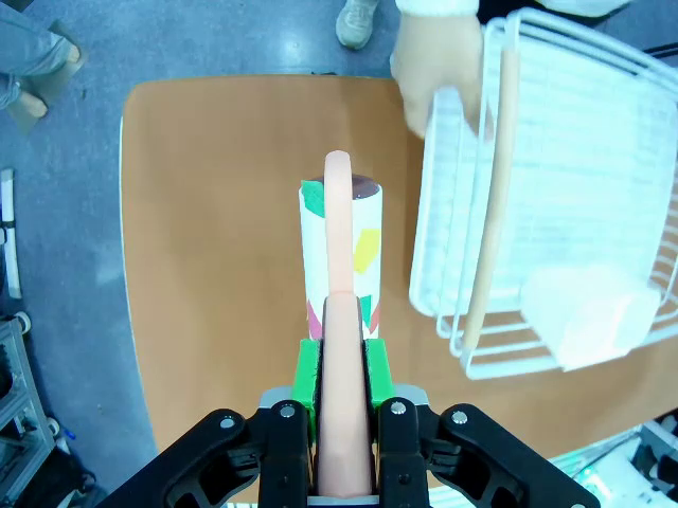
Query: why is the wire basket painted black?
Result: it's not black, the wire basket is white.
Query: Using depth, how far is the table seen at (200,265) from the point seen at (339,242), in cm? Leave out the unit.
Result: 31.2
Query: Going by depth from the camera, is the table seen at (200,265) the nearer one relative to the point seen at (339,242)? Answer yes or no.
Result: no
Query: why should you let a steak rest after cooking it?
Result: resting helps the meat hold onto its juices when you cut it.
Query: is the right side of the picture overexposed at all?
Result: yes, it looks quite washed out
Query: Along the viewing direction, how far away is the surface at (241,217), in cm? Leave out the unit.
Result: 42.2
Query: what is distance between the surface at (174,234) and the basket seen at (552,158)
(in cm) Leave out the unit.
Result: 45.5
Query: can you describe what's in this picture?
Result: a black gripper with green tips holds a long pale pinkish object over a tan table, with a white cylinder with colorful patches below it and a hand by a white wire basket.
